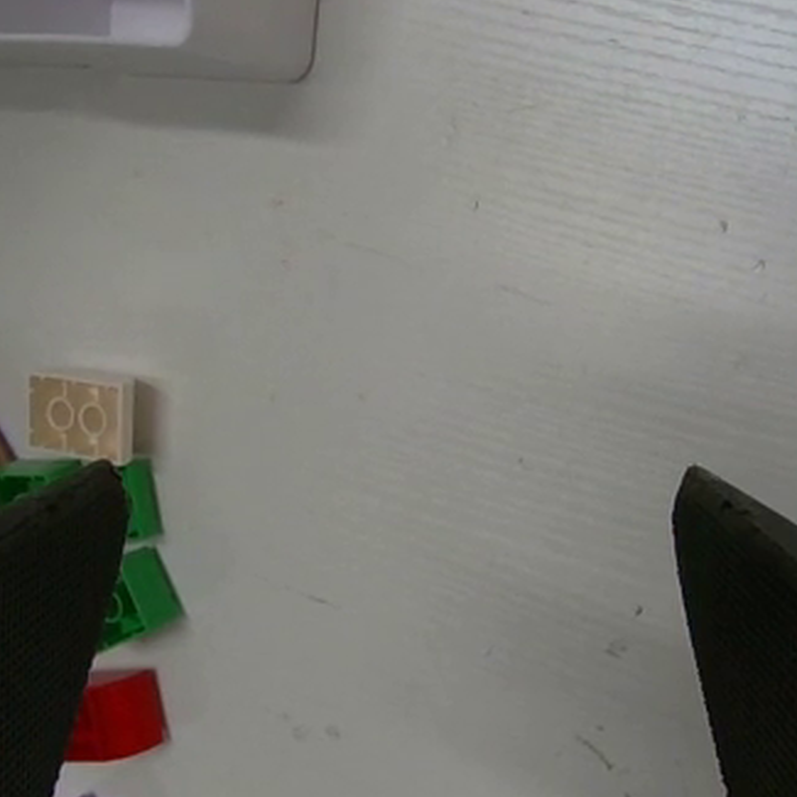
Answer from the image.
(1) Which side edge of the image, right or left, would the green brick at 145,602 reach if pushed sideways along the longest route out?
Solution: Right.
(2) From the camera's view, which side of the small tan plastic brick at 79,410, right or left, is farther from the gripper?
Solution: Left.
